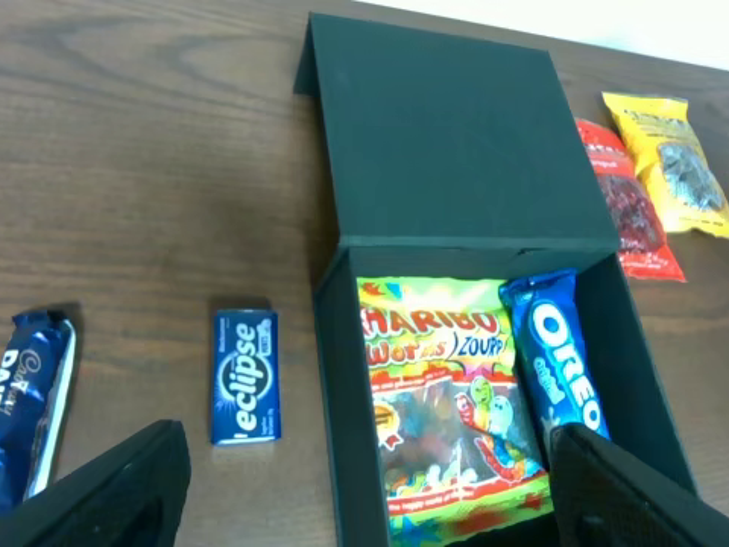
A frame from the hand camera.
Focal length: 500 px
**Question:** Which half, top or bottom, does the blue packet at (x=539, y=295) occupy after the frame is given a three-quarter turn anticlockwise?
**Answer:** bottom

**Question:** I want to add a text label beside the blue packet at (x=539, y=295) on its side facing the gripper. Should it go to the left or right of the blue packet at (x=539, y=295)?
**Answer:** left

